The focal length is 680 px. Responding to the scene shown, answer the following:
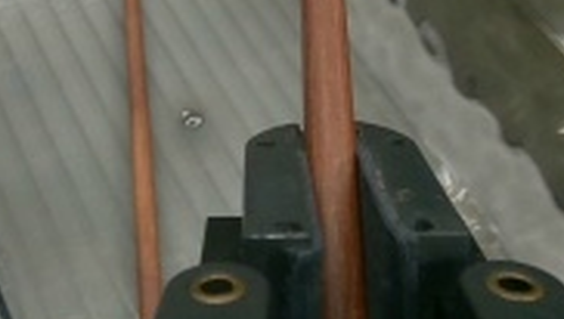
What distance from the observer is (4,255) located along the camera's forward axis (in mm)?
198

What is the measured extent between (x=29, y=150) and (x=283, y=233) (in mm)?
160

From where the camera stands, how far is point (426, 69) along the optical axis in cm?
23.1

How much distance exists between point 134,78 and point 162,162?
0.035 m

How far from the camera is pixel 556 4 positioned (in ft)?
0.703

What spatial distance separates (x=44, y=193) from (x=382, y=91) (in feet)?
0.415

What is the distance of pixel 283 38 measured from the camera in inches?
10.25

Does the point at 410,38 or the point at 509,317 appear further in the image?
the point at 410,38

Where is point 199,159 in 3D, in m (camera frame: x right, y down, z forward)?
(-0.028, 0.000, 0.227)

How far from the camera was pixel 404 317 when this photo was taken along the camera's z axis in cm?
7.8

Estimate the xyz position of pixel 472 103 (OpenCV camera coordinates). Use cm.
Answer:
(6.1, -1.8, 21.7)

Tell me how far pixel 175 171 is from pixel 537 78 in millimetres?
115

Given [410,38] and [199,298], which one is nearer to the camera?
[199,298]

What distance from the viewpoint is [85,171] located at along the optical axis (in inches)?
8.52

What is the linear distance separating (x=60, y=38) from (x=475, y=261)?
0.201 m

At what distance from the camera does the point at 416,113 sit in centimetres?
24.4

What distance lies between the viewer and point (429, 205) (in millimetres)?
84

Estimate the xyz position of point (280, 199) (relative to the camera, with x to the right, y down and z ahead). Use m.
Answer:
(0.000, 0.005, 0.088)

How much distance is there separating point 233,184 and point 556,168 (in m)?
0.100

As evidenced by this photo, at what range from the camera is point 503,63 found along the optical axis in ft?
0.654
